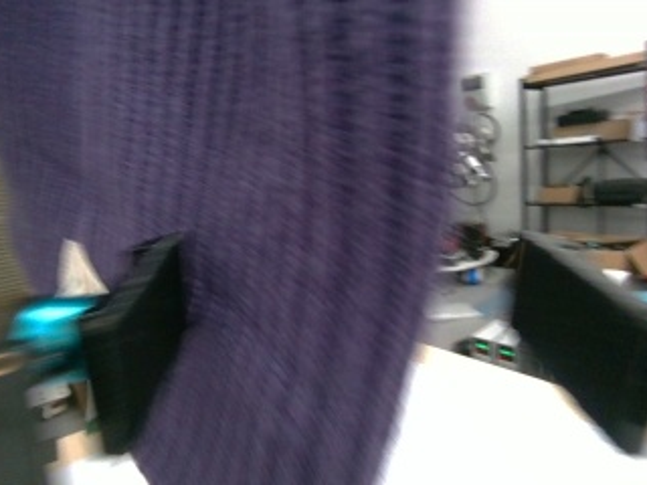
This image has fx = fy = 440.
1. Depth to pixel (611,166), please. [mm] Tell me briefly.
The range from the camera to pixel (611,166) is 2840 millimetres.
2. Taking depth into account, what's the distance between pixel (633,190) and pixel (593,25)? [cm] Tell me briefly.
distance from pixel (633,190) to pixel (593,25) is roughly 102.9 centimetres
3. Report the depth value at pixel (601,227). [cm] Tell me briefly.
The distance between the lens and pixel (601,227) is 285.2 centimetres.
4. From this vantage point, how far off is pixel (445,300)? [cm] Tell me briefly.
Looking through the camera, pixel (445,300) is about 263.5 centimetres away.
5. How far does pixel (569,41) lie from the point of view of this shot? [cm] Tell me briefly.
Pixel (569,41) lies at roughly 279.6 centimetres from the camera.
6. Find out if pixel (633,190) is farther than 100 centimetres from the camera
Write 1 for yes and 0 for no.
1
